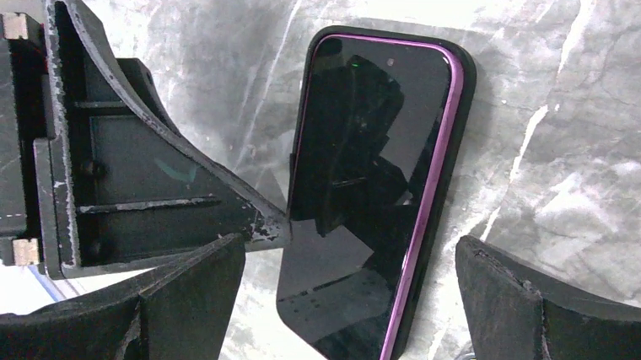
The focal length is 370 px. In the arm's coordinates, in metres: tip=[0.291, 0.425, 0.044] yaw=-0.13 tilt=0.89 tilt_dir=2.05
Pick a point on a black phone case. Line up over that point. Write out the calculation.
Black phone case: at (336, 29)
Spot straight below the gripper: (368, 234)
Offset right in the picture ≈ -0.016 m
Offset up in the picture ≈ 0.087 m
Picture right, in the arm's axes = (cos(yaw), sin(yaw)) = (cos(-0.13), sin(-0.13)) = (0.992, -0.130)
Picture up, in the arm's axes = (-sin(yaw), cos(yaw)) = (0.130, 0.992)
Move = offset right * picture right + offset up * picture up = -0.016 * (0.992, -0.130) + 0.087 * (0.130, 0.992) = (-0.005, 0.088) m
Goal = tip + move = (0.291, 0.425) + (-0.005, 0.088) = (0.286, 0.513) m
Length of the move = sqrt((-0.005)^2 + 0.088^2) = 0.088 m
Lined up to begin with (within 0.02 m)? 0.088 >= 0.02, so no
